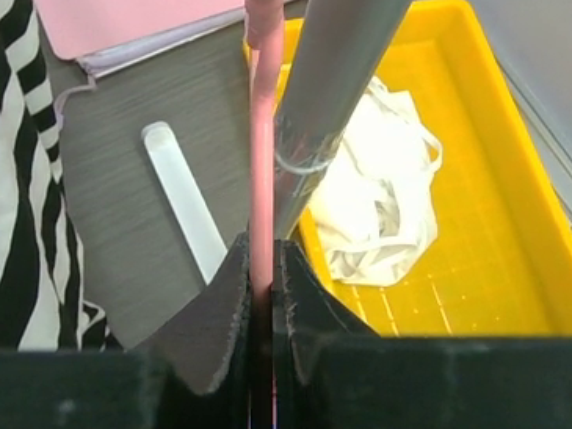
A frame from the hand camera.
Hey, which is nearer the camera, the spot at pixel (331, 302) or the spot at pixel (182, 248)? Answer in a sentence.
Answer: Of the spot at pixel (331, 302) and the spot at pixel (182, 248), the one in front from the camera's view is the spot at pixel (331, 302).
how far the spot at pixel (553, 152) from the spot at pixel (331, 302)
Reply in plain English.
Answer: Straight-line distance, the spot at pixel (553, 152) to the spot at pixel (331, 302): 26.1 inches.
what's the real distance the spot at pixel (204, 5) to the spot at pixel (74, 54)
Answer in a sentence.
Answer: Taking depth into account, the spot at pixel (204, 5) and the spot at pixel (74, 54) are 5.6 inches apart.
